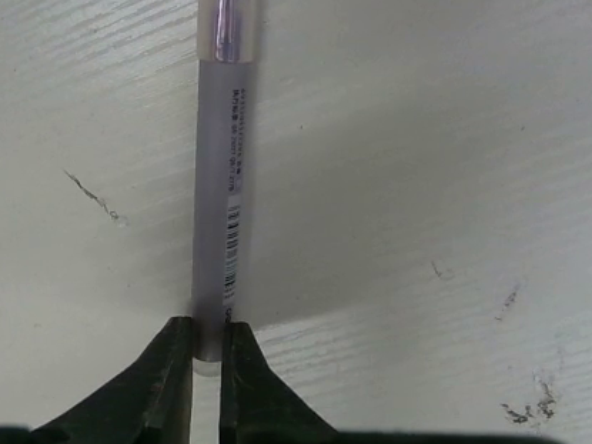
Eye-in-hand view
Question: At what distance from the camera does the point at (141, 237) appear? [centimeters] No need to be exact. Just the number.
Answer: 14

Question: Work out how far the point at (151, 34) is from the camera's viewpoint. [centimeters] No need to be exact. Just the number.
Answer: 12

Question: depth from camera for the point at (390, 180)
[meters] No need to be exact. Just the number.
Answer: 0.14

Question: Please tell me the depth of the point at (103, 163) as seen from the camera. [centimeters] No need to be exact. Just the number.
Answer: 13

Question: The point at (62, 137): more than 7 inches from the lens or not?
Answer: No

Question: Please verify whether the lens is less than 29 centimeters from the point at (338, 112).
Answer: Yes

